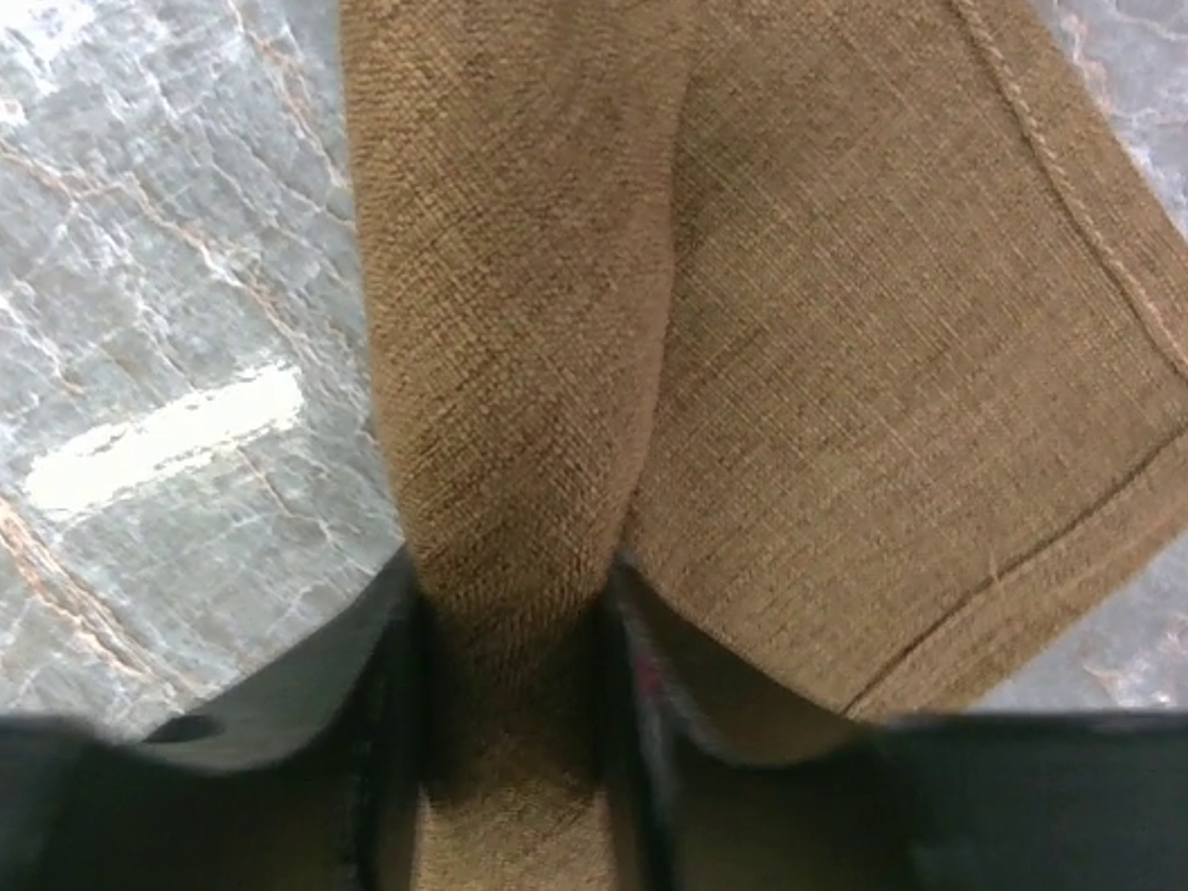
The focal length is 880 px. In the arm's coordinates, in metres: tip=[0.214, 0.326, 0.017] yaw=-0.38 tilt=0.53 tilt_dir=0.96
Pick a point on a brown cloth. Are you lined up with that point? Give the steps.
Brown cloth: pixel (779, 284)
Going straight down, the gripper lands at: (510, 561)
Error right in the picture ≈ 0.046 m
Error up in the picture ≈ 0.045 m
Picture right, in the arm's axes = (cos(yaw), sin(yaw)) = (cos(-0.38), sin(-0.38)) = (0.929, -0.371)
Picture up, in the arm's axes = (-sin(yaw), cos(yaw)) = (0.371, 0.929)
Move = error right * picture right + error up * picture up = 0.046 * (0.929, -0.371) + 0.045 * (0.371, 0.929) = (0.059, 0.025) m
New position = tip + move = (0.214, 0.326) + (0.059, 0.025) = (0.273, 0.351) m
Length of the move = sqrt(0.059^2 + 0.025^2) = 0.064 m
Lined up (within 0.02 m)? 0.064 >= 0.02, so no
